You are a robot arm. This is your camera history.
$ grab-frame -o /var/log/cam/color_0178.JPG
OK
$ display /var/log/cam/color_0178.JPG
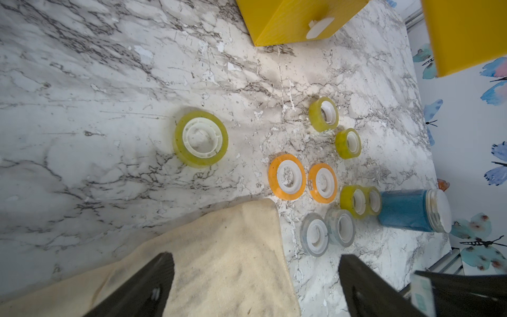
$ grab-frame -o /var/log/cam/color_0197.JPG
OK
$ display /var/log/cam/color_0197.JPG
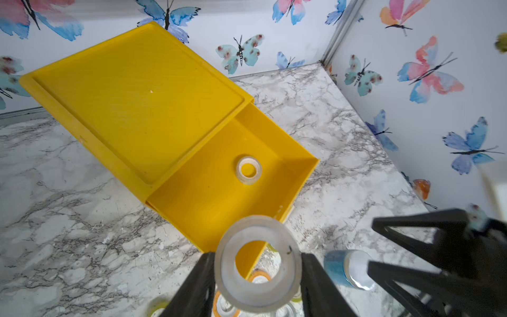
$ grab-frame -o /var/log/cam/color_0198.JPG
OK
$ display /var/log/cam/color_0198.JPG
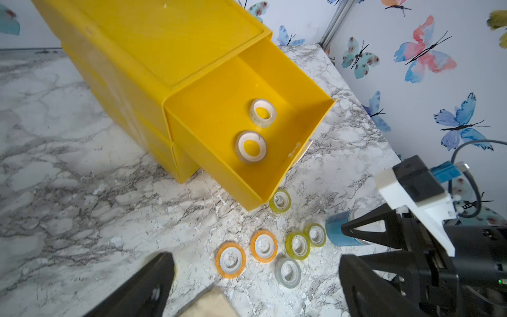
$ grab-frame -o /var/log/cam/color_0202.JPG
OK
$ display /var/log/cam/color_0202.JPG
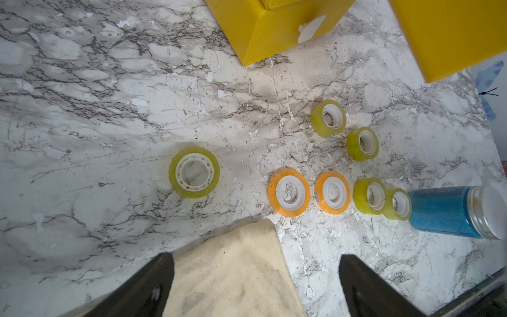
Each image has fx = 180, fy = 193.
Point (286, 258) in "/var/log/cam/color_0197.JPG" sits 3.6 in from the camera.
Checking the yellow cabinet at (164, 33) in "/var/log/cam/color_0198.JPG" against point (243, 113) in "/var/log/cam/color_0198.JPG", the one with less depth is the yellow cabinet at (164, 33) in "/var/log/cam/color_0198.JPG".
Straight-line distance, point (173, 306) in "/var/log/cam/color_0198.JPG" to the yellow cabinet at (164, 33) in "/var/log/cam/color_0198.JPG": 14.0 in.
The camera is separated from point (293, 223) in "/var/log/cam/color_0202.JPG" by 8.7 in.
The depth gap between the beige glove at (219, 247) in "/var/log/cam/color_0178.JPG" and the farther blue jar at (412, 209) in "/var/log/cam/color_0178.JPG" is 4.6 in.
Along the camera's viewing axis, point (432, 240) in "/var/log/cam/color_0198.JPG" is 7.5 in out.
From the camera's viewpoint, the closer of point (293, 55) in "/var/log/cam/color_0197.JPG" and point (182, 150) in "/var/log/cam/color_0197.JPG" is point (182, 150) in "/var/log/cam/color_0197.JPG".
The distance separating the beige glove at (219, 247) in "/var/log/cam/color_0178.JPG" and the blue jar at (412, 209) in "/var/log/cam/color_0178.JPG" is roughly 11.9 in.
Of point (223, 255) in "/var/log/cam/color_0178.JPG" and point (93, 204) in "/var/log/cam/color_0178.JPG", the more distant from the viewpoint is point (223, 255) in "/var/log/cam/color_0178.JPG".
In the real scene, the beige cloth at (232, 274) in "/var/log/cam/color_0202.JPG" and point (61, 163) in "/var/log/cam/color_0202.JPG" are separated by 7.3 in, point to point.
